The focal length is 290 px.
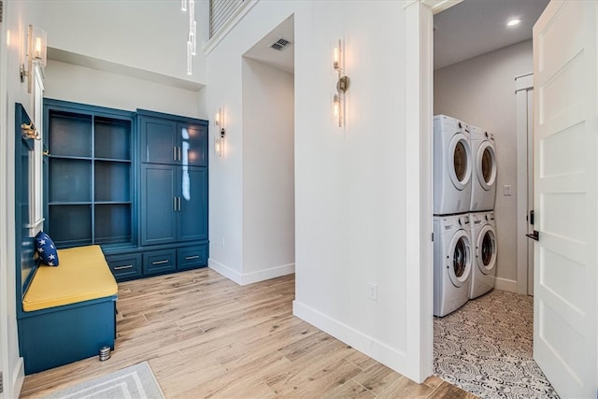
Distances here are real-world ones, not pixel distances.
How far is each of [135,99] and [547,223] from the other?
4.90m

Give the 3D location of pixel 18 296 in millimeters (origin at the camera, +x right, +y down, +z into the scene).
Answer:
(-1696, 587, 1758)

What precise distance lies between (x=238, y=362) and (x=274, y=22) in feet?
10.1

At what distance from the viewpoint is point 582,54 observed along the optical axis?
4.52 ft

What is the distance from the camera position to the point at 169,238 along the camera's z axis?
4.07 m

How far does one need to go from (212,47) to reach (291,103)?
4.82ft

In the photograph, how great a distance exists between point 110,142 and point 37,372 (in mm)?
3130

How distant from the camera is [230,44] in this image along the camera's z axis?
384 cm

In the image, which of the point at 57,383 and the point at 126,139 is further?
the point at 126,139

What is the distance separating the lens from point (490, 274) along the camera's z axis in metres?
3.25

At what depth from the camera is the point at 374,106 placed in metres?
2.00

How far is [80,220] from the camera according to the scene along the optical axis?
13.0ft

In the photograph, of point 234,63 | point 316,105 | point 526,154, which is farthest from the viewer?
point 234,63

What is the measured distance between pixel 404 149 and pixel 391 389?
4.65 ft

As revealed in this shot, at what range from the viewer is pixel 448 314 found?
2682mm

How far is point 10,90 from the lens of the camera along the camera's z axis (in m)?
1.61

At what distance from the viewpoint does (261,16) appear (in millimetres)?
3188

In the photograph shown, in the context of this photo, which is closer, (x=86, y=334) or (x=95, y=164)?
(x=86, y=334)

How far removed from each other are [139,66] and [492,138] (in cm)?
461

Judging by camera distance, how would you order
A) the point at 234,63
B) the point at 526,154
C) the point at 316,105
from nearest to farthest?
the point at 316,105 < the point at 526,154 < the point at 234,63

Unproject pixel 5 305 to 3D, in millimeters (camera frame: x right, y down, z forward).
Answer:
(-1468, 528, 1454)

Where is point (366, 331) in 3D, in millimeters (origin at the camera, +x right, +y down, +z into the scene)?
(481, 935, 2066)

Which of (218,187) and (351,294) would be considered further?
(218,187)
